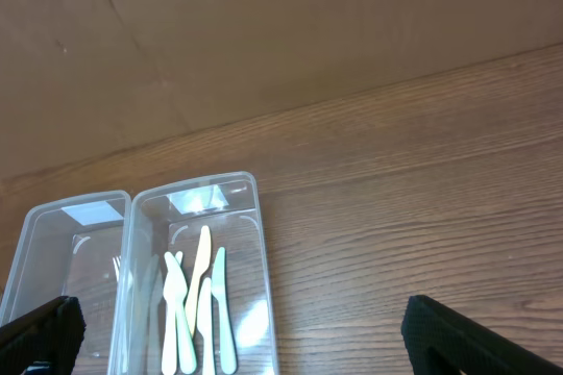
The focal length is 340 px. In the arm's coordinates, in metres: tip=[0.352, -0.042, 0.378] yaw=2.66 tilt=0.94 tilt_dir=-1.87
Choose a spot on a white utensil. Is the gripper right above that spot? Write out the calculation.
White utensil: at (226, 345)
Where the gripper would land: (313, 354)
Offset right in the image ≈ -0.113 m
Offset up in the image ≈ 0.011 m
Image right, in the arm's axes = (cos(yaw), sin(yaw)) = (cos(2.66), sin(2.66)) = (-0.886, 0.463)
Image up, in the arm's axes = (-sin(yaw), cos(yaw)) = (-0.463, -0.886)
Move = offset right * image right + offset up * image up = -0.113 * (-0.886, 0.463) + 0.011 * (-0.463, -0.886) = (0.095, -0.062) m
Goal = tip + move = (0.352, -0.042) + (0.095, -0.062) = (0.447, -0.104) m
Length of the move = sqrt(0.095^2 + (-0.062)^2) = 0.113 m
Lined up (within 0.02 m)? 0.113 >= 0.02, so no
